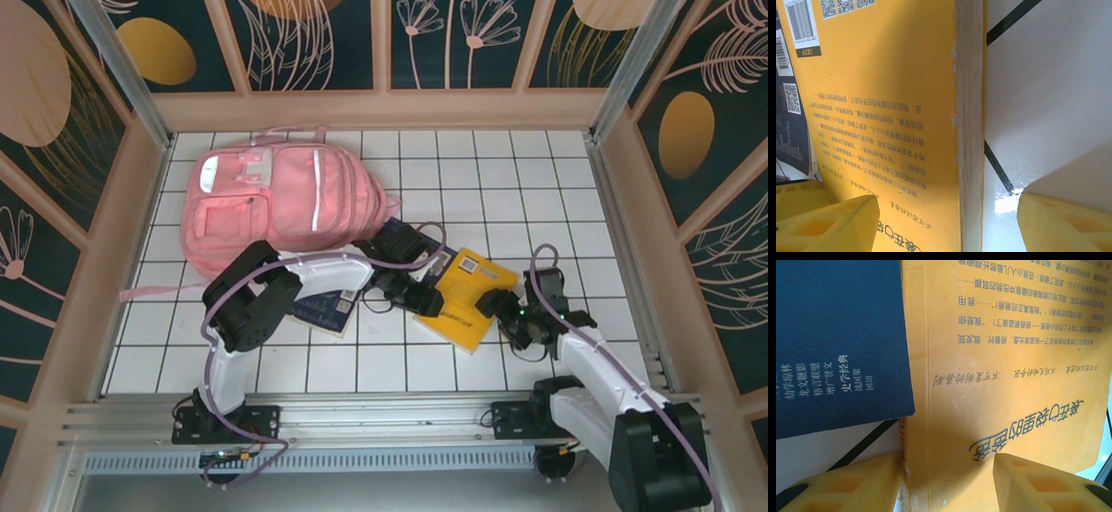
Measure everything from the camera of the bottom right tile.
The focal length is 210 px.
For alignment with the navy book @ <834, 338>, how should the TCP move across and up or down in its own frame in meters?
0.032 m to the left and 0.059 m up
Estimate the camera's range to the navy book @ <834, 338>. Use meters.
0.058 m
